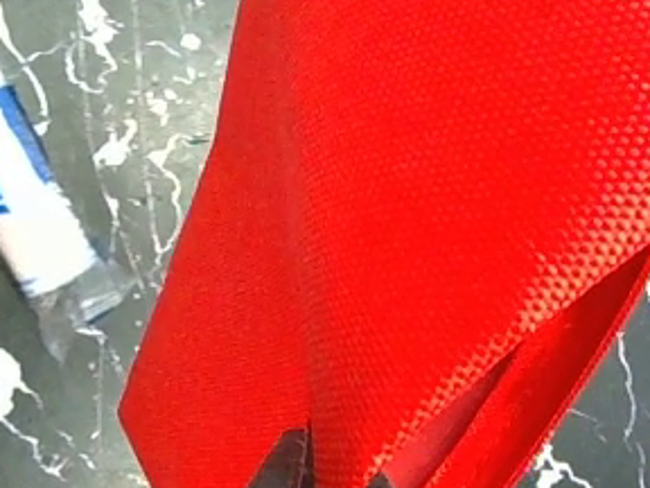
* **pixel (x=578, y=407) distance from viewpoint:** 17.7 in
* **more distant: pixel (x=493, y=218) or pixel (x=1, y=410):** pixel (x=1, y=410)
* **real distance pixel (x=493, y=218) to pixel (x=152, y=136):** 11.1 in
* **direct distance pixel (x=578, y=407)–pixel (x=308, y=206):** 14.2 in
